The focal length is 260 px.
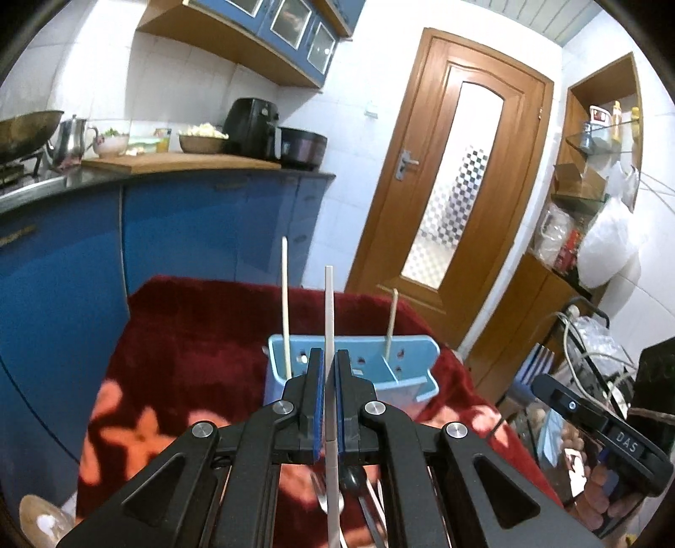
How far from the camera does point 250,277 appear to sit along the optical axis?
106.4 centimetres

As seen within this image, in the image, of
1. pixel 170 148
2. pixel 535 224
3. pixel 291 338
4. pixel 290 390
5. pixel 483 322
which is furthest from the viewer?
pixel 483 322

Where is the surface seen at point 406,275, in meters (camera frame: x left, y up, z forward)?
(-0.452, 0.081, 1.539)

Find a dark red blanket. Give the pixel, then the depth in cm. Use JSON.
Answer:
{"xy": [190, 337], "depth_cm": 32.8}

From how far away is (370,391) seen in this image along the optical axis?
0.290 ft

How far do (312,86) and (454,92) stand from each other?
825mm

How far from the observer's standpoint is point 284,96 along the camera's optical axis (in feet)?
4.281

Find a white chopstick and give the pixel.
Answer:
(330, 312)

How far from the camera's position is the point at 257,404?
27.9 centimetres

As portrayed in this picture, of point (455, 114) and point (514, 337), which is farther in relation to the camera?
point (455, 114)

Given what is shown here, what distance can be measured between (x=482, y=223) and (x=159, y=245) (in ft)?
4.892

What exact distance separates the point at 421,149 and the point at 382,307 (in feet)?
3.667

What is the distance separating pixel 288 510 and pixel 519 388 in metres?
0.221

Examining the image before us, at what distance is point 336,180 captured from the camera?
1447mm

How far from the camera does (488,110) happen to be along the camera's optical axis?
1.004 m

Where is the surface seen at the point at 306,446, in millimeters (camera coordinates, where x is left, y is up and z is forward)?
(7, -46, 65)

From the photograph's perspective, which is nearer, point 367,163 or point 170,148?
point 170,148

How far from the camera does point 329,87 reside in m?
1.219

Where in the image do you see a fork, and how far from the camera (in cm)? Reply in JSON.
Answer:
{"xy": [536, 364], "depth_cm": 14.5}

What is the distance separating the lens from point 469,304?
4.759ft
